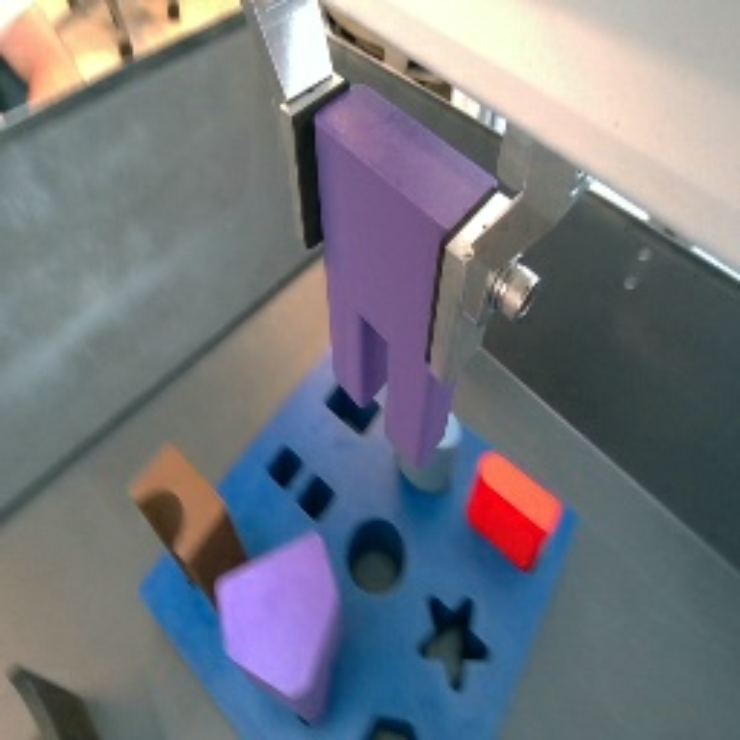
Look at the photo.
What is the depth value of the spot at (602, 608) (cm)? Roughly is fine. 35
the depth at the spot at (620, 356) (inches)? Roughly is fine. 15
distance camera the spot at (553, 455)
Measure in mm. 416
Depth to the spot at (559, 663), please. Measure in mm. 334
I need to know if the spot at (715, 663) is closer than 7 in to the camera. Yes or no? No
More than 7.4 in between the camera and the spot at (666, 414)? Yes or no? Yes
